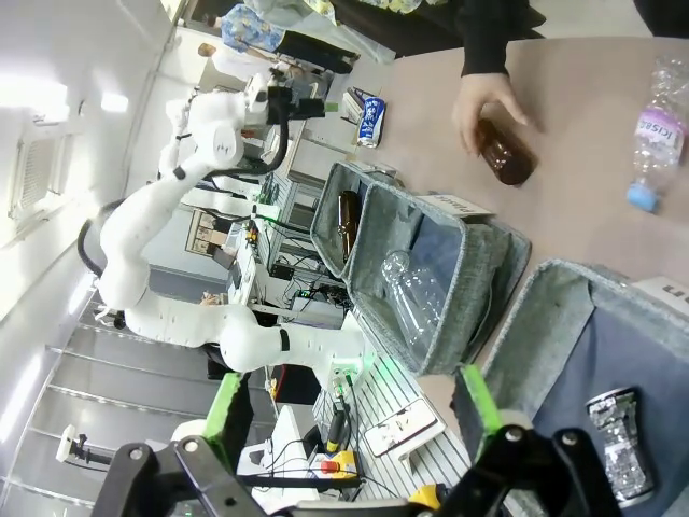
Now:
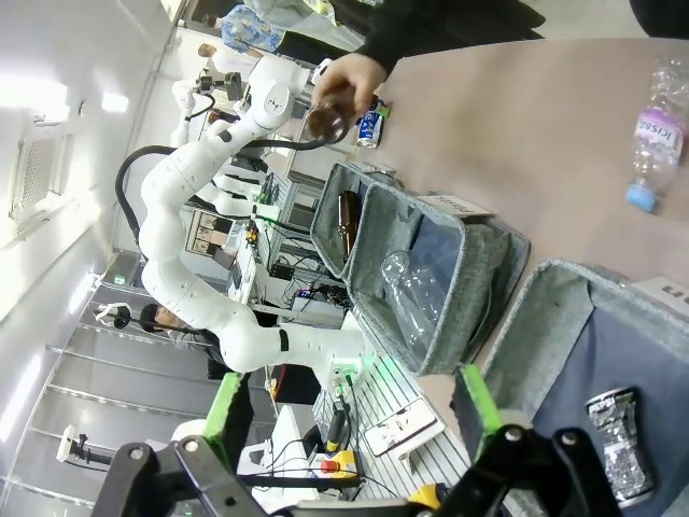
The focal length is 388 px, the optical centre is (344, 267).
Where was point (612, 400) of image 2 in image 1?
[612, 400]
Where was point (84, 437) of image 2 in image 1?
[84, 437]
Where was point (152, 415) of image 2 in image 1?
[152, 415]
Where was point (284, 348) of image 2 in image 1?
[285, 348]
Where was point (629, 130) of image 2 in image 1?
[630, 130]
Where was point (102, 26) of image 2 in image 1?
[102, 26]
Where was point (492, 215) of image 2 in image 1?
[493, 215]
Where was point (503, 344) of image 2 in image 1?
[503, 344]
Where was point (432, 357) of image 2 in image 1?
[432, 357]
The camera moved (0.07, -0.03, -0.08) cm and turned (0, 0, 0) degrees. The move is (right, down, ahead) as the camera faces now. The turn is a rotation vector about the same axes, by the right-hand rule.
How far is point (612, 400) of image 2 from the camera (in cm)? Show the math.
Same point in image 1: (612, 400)
Lens distortion: too large to triangulate
Estimated depth ≈ 27.0 cm
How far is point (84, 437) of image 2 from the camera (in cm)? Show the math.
Same point in image 1: (84, 437)
Lens distortion: too large to triangulate
Estimated depth ≈ 53.9 cm
